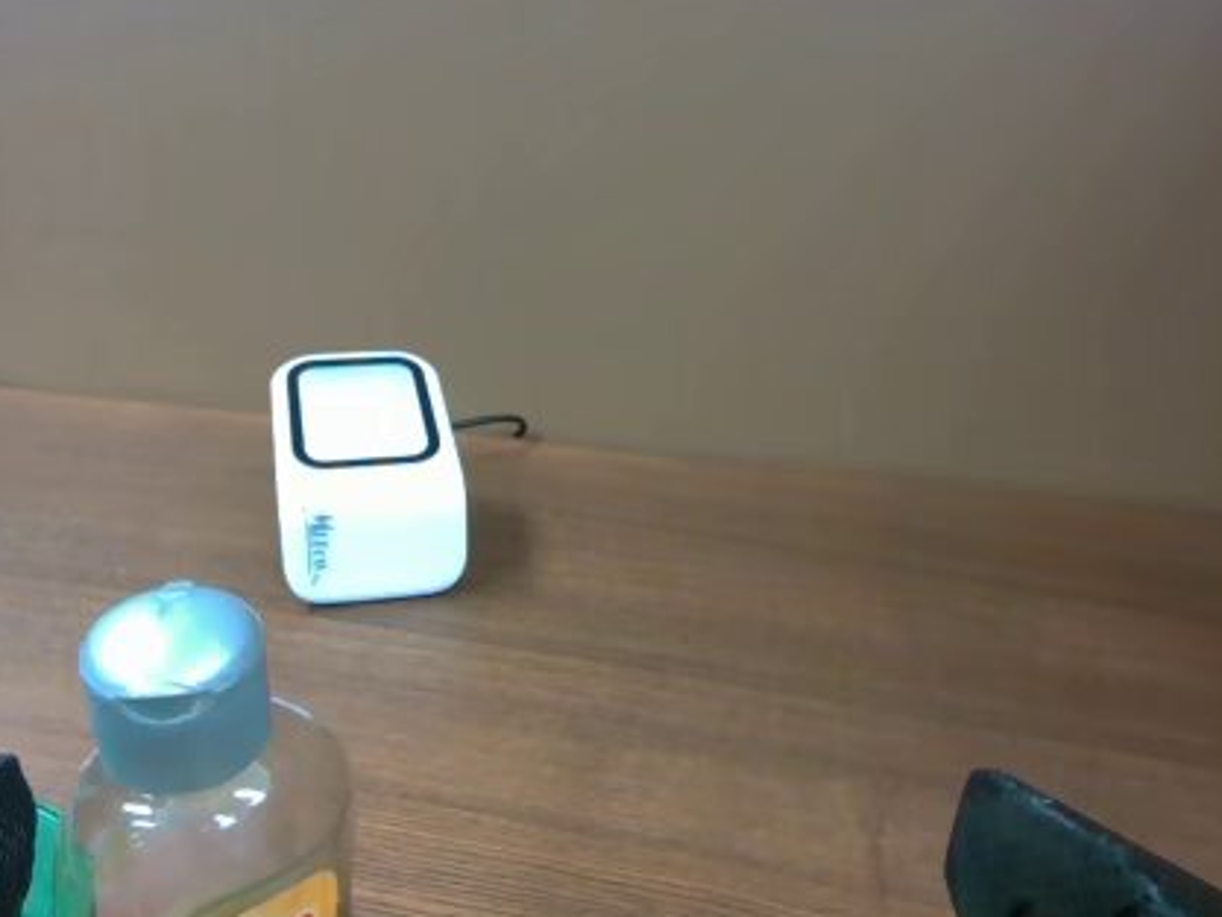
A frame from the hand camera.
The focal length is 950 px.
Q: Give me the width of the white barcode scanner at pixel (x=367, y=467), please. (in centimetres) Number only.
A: 9.0
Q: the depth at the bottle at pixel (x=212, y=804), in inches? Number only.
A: 6.6
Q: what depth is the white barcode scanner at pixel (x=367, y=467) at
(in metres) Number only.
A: 0.464
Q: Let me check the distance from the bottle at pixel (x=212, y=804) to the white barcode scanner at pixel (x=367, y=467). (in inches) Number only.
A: 11.9
